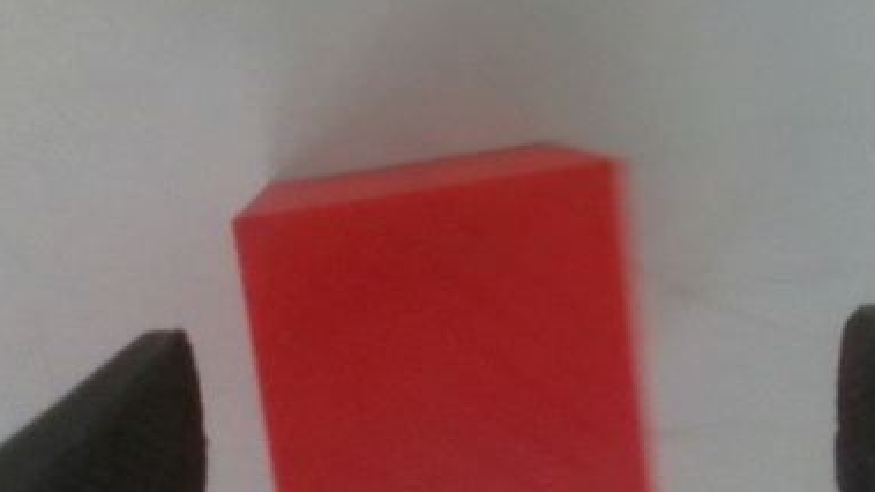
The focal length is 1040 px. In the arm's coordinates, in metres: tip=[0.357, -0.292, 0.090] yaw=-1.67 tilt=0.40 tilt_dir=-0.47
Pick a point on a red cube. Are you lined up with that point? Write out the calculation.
Red cube: at (442, 343)
Spot straight below the gripper: (504, 342)
Gap right in the picture ≈ -0.008 m
Gap up in the picture ≈ 0.000 m
Picture right, in the arm's axes = (cos(yaw), sin(yaw)) = (cos(-1.67), sin(-1.67)) = (-0.099, -0.995)
Picture up, in the arm's axes = (-sin(yaw), cos(yaw)) = (0.995, -0.099)
Move = gap right × picture right + gap up × picture up = -0.008 × (-0.099, -0.995) + 0.000 × (0.995, -0.099) = (0.001, 0.008) m
Target = tip + move = (0.357, -0.292) + (0.001, 0.008) = (0.358, -0.284) m
Length of the move = √(0.001² + 0.008²) = 0.008 m
Lined up (within 0.02 m)? 0.008 < 0.02, so yes
